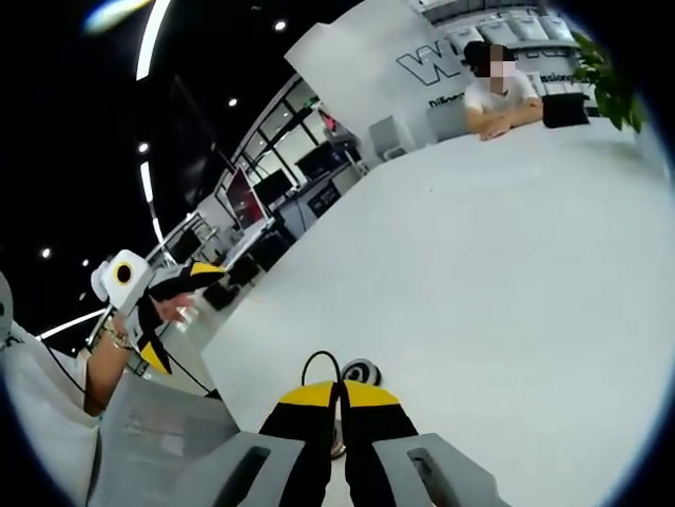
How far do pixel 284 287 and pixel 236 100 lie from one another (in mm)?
3487

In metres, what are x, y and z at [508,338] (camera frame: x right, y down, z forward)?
(0.149, 0.060, 0.148)

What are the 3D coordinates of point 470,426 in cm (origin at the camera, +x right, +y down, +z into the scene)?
(9.9, 11.7, 11.5)

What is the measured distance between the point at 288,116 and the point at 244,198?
132.68 inches

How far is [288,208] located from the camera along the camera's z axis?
7.028 feet

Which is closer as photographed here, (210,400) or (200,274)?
(200,274)

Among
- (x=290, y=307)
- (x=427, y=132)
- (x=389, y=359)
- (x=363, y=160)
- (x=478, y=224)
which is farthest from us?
(x=363, y=160)

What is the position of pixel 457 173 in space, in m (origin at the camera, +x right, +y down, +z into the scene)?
(0.297, -0.244, 0.468)

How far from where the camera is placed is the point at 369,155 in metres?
2.296

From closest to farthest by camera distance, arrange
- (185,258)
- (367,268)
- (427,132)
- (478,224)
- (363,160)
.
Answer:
(478,224) < (367,268) < (427,132) < (363,160) < (185,258)

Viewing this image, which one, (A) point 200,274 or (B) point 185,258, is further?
(B) point 185,258

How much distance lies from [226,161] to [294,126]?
3.217 m

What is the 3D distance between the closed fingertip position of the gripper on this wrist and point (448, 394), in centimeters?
9.8

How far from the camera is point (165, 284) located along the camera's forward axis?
22.4cm

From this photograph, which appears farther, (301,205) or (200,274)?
(301,205)

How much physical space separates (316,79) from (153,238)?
4984 millimetres

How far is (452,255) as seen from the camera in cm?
27.4

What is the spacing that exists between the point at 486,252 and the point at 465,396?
180 mm

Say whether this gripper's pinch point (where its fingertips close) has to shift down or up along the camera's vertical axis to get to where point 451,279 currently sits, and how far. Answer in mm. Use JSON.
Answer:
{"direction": "up", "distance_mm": 51}

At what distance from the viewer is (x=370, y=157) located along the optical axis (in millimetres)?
2309

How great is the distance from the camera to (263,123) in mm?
3327

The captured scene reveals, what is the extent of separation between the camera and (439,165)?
0.591 meters

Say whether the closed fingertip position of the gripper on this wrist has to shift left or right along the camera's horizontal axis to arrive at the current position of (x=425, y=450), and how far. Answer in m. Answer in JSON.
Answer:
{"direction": "right", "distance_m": 0.021}

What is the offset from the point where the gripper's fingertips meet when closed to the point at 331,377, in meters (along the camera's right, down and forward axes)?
(-0.013, 0.061, 0.109)

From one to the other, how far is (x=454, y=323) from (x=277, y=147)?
4391 millimetres

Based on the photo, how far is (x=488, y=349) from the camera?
0.508 ft

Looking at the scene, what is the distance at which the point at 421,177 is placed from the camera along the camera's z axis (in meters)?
0.585
